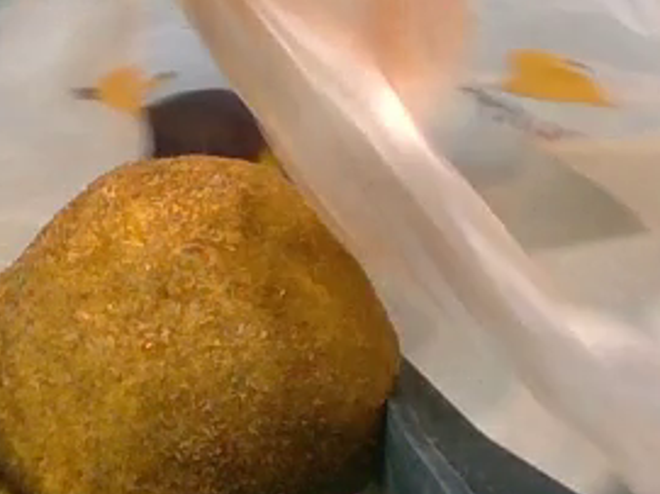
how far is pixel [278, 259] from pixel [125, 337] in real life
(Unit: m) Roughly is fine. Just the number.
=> 0.02
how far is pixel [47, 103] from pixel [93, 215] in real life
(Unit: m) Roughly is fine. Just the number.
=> 0.21
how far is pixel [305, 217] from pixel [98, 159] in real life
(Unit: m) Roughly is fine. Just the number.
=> 0.22
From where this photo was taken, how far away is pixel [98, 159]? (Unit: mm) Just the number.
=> 341
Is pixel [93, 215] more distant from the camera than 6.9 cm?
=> yes
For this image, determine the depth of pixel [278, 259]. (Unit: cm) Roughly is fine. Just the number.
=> 12
